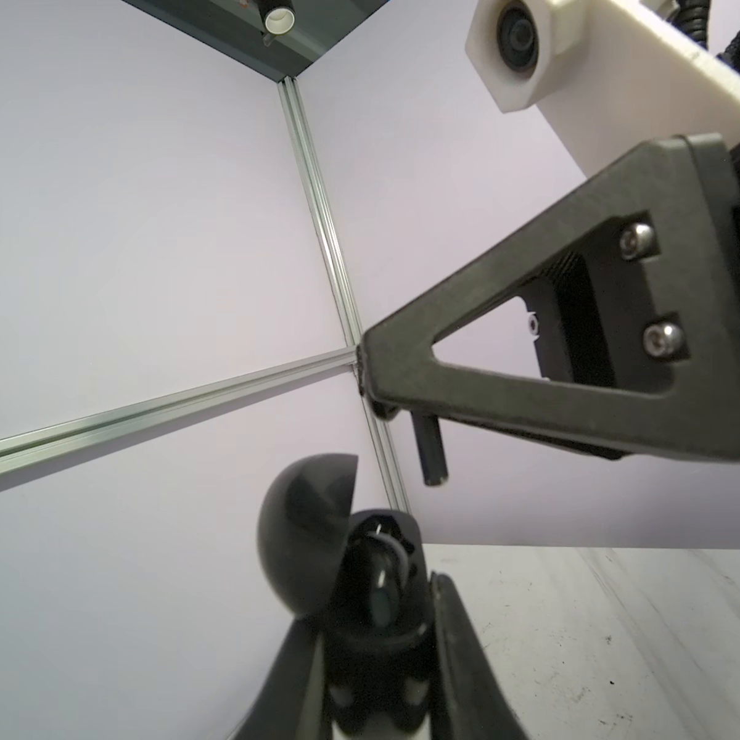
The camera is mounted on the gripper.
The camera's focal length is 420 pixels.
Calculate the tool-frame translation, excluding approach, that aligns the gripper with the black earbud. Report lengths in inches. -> right by 0.4 and up by 1.1
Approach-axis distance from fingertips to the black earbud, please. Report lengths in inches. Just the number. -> 0.7
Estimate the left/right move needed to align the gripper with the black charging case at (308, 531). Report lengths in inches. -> left by 0.6
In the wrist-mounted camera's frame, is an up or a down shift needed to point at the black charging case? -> up
